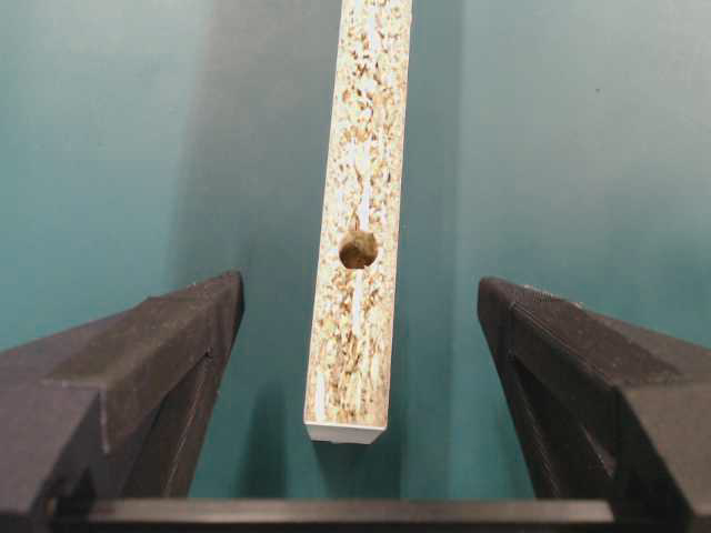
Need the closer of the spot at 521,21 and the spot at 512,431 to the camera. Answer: spot at 512,431
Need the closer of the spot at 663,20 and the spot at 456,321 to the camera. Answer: spot at 456,321
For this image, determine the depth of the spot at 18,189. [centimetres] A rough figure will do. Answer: 19
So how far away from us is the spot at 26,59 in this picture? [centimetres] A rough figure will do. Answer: 20
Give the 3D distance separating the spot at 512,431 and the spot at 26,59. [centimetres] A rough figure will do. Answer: 17
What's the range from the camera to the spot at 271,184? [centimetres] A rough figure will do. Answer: 19
